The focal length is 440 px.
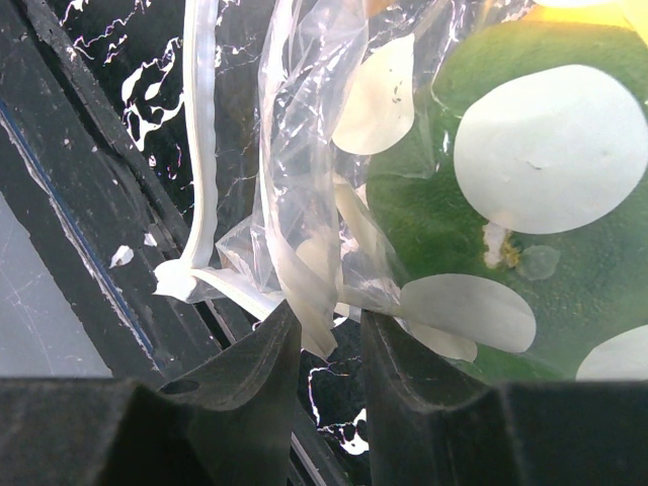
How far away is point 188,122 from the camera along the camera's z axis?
0.801 feet

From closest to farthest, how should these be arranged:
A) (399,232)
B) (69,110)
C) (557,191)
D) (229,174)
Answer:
1. (557,191)
2. (399,232)
3. (229,174)
4. (69,110)

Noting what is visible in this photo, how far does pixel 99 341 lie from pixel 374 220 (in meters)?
0.313

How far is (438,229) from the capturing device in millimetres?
113

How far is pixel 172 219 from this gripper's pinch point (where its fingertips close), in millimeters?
177

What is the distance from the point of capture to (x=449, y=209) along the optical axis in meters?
0.110

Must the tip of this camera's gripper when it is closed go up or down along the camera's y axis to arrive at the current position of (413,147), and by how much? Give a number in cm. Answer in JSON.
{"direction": "up", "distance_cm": 4.5}

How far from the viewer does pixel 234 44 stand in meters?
0.232

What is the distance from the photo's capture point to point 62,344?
0.379 metres

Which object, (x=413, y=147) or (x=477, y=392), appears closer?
(x=477, y=392)

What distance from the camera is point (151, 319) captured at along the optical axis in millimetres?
320

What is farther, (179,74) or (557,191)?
(179,74)

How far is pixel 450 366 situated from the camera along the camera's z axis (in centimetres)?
8.8

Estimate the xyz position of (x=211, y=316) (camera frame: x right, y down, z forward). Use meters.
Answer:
(-0.076, 0.050, 0.298)

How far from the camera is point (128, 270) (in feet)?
1.051

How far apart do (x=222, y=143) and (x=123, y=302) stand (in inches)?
6.28

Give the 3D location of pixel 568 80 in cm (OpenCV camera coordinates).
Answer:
(5.3, -3.5, 9.3)

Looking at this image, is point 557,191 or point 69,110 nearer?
point 557,191

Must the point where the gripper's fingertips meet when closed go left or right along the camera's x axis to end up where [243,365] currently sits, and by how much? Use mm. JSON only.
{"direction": "left", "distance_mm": 18}

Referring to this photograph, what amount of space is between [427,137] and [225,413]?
0.268 feet

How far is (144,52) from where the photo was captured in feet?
0.865

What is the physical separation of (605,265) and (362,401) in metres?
0.178

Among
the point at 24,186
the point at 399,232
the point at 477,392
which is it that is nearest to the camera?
the point at 477,392

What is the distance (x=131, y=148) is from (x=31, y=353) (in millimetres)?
247

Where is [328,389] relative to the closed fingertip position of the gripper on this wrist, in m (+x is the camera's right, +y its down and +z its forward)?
(0.001, 0.066, 0.111)

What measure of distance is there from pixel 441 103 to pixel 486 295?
0.050 m

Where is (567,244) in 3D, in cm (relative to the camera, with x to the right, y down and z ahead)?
(5.7, 0.0, 10.1)
